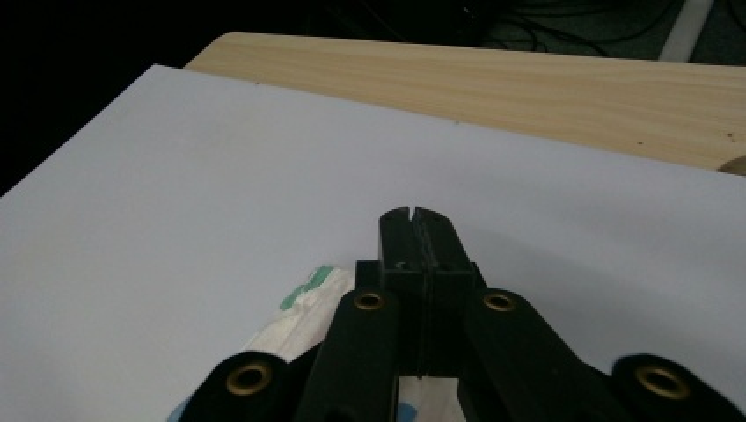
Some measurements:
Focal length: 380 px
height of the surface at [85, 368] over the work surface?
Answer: 0 millimetres
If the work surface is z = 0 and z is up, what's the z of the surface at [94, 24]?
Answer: 45 millimetres
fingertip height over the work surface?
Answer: 68 millimetres
